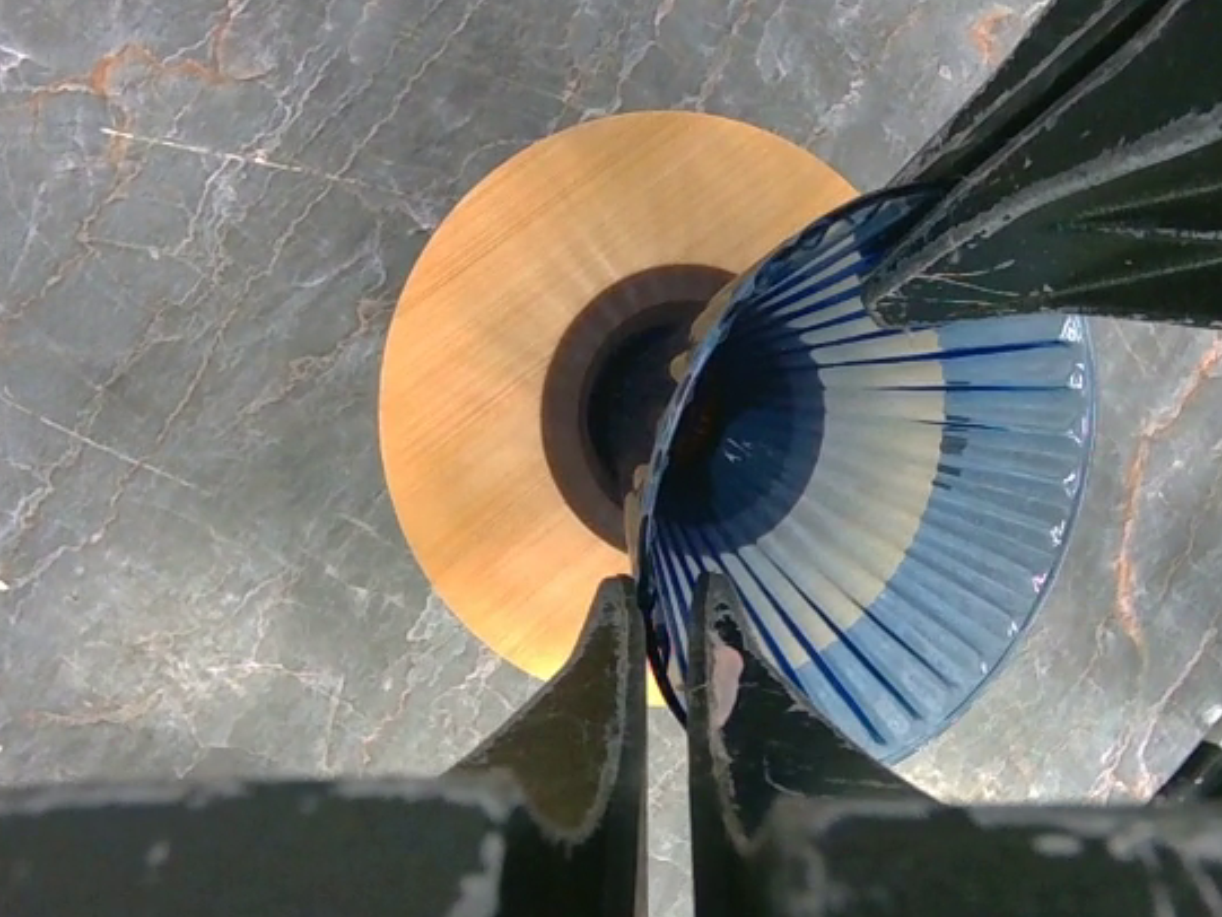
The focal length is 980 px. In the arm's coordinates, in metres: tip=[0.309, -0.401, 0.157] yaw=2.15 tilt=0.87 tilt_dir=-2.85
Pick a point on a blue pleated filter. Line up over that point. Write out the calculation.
Blue pleated filter: pixel (873, 452)
Where the gripper would land: (604, 562)
Offset right in the picture ≈ 0.053 m
Offset up in the picture ≈ 0.020 m
Picture right, in the arm's axes = (cos(yaw), sin(yaw)) = (cos(2.15), sin(2.15)) = (-0.547, 0.837)
Picture up, in the arm's axes = (-sin(yaw), cos(yaw)) = (-0.837, -0.547)
Move = offset right × picture right + offset up × picture up = 0.053 × (-0.547, 0.837) + 0.020 × (-0.837, -0.547) = (-0.046, 0.033) m
Goal = tip + move = (0.309, -0.401) + (-0.046, 0.033) = (0.263, -0.368) m
Distance to move = √((-0.046)² + 0.033²) = 0.057 m
Lined up before moving (within 0.02 m)? 0.057 ≥ 0.02, so no
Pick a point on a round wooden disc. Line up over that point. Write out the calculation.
Round wooden disc: pixel (647, 193)
Where the gripper would land: (604, 562)
Offset right in the picture ≈ 0.009 m
Offset up in the picture ≈ 0.071 m
Picture right, in the arm's axes = (cos(yaw), sin(yaw)) = (cos(2.15), sin(2.15)) = (-0.547, 0.837)
Picture up, in the arm's axes = (-sin(yaw), cos(yaw)) = (-0.837, -0.547)
Move = offset right × picture right + offset up × picture up = 0.009 × (-0.547, 0.837) + 0.071 × (-0.837, -0.547) = (-0.064, -0.031) m
Goal = tip + move = (0.309, -0.401) + (-0.064, -0.031) = (0.245, -0.432) m
Distance to move = √((-0.064)² + (-0.031)²) = 0.071 m
Lined up before moving (within 0.02 m)? 0.071 ≥ 0.02, so no
